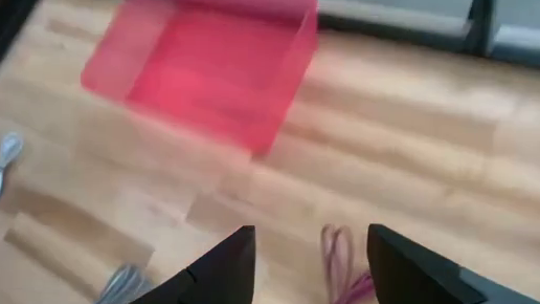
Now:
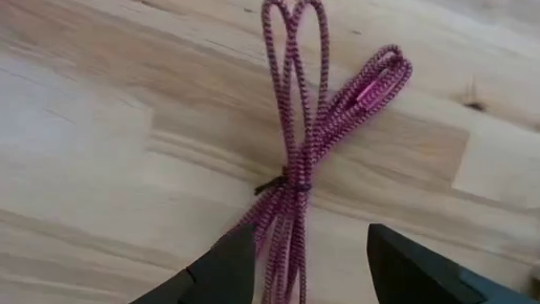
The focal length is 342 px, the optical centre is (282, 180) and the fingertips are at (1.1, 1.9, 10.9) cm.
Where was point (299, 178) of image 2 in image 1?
out of view
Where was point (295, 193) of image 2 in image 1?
out of view
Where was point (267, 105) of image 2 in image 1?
[319, 271]
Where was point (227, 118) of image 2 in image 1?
[301, 275]
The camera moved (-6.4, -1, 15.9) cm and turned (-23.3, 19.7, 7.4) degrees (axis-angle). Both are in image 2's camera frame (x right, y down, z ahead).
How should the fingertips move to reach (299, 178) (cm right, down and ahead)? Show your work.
Same point in image 1: out of view, so can't triangulate
Estimated depth ≈ 17.7 cm
Right of the camera = (x - centre x) * depth / focal length = (299 - 282) * 17.7 / 342 = 0.9 cm
Down from the camera = (y - centre y) * depth / focal length = (178 - 180) * 17.7 / 342 = -0.1 cm
Offset = (right, down, depth) - fingertips = (0.9, -0.1, 17.7) - (1.1, 1.9, 10.9) = (-0.2, -2.0, 6.8) cm
If I closed now, would that point be between the fingertips? no
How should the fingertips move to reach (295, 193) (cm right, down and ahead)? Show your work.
Same point in image 1: out of view, so can't triangulate
Estimated depth ≈ 18.0 cm
Right of the camera = (x - centre x) * depth / focal length = (295 - 282) * 18.0 / 342 = 0.7 cm
Down from the camera = (y - centre y) * depth / focal length = (193 - 180) * 18.0 / 342 = 0.7 cm
Offset = (right, down, depth) - fingertips = (0.7, 0.7, 18.0) - (1.1, 1.9, 10.9) = (-0.4, -1.2, 7.1) cm
If I closed now, would that point be between the fingertips? no
